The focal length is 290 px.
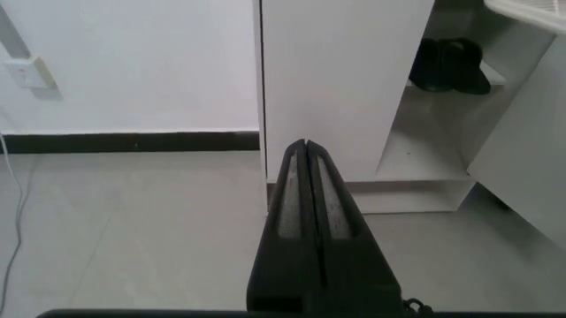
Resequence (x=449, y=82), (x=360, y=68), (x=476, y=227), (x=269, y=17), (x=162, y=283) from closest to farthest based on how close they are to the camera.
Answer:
1. (x=269, y=17)
2. (x=360, y=68)
3. (x=449, y=82)
4. (x=162, y=283)
5. (x=476, y=227)

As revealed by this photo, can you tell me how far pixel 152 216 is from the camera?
71.9 cm

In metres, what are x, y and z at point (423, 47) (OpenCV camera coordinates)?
(0.286, -0.233, 0.586)

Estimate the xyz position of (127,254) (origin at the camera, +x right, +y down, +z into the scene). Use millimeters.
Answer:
(-346, 208, 646)

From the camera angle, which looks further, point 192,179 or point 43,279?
point 192,179

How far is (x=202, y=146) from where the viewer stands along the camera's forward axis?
867mm

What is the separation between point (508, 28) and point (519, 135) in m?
0.20

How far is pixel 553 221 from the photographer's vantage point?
508 millimetres

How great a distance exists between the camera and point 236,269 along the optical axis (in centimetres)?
62.9

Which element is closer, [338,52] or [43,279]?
[338,52]

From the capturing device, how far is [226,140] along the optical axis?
2.808ft

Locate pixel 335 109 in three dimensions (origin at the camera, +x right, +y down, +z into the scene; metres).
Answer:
(0.091, -0.089, 0.495)

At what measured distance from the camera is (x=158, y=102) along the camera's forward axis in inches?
30.20

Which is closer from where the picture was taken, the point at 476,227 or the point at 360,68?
the point at 360,68

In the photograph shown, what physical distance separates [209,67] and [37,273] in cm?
58.9

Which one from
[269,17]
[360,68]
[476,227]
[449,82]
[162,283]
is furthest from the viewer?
[476,227]

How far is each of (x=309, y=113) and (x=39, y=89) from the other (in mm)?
704

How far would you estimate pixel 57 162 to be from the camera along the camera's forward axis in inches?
33.11

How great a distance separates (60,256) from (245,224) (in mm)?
414

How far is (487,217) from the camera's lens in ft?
2.45

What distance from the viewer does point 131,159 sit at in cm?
85.5

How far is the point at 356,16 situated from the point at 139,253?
63.8 centimetres

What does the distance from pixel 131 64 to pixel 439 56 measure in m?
0.68
